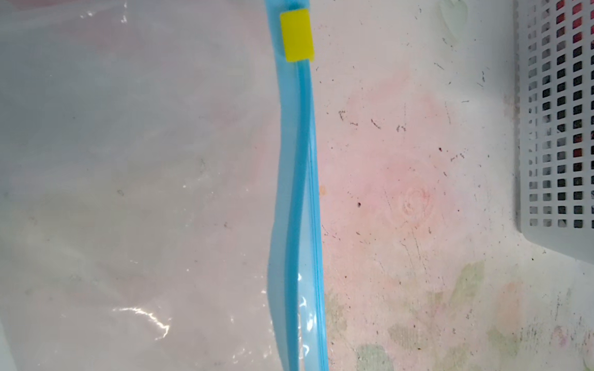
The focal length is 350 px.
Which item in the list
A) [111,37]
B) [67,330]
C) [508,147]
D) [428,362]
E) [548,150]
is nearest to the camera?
[67,330]

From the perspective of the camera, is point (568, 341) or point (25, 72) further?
point (568, 341)

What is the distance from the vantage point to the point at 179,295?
7.96 inches

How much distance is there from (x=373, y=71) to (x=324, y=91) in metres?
0.048

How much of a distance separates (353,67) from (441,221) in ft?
0.460

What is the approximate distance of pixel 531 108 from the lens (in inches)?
12.89

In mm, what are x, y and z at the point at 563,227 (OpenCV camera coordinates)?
(225, 34, 290)

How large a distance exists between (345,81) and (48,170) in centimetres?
19.3

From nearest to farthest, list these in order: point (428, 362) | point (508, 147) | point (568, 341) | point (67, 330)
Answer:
point (67, 330)
point (428, 362)
point (508, 147)
point (568, 341)

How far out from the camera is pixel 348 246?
254mm

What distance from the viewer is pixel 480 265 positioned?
31.3 centimetres

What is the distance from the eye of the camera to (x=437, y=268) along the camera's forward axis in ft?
0.953

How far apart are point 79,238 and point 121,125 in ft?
0.202

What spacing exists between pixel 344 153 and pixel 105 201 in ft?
0.516

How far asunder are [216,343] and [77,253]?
9.3 cm

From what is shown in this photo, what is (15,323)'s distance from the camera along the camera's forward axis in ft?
0.553

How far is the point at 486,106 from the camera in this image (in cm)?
32.7

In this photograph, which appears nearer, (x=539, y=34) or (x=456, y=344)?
(x=456, y=344)

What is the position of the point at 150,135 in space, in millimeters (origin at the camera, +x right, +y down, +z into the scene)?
(-84, -26, 202)

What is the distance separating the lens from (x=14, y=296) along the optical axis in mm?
170

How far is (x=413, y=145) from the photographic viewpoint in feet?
0.942

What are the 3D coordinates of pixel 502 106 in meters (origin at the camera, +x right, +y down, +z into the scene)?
(0.195, -0.068, 0.337)

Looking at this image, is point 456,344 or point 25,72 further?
point 456,344
